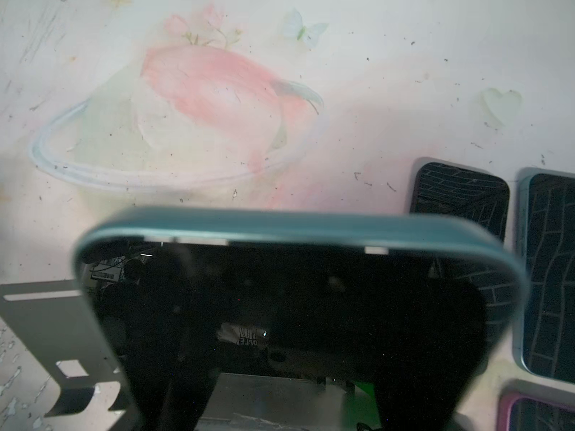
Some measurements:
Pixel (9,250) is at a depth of 20.4 cm.
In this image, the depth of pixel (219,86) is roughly 23.8 cm.
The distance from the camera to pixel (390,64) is 24.4 cm.
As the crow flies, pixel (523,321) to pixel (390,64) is 23.3 cm.
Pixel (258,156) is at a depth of 22.3 cm.
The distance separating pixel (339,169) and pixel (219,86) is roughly 13.8 cm.
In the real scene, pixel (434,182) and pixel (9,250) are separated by 37.2 cm, point to point.
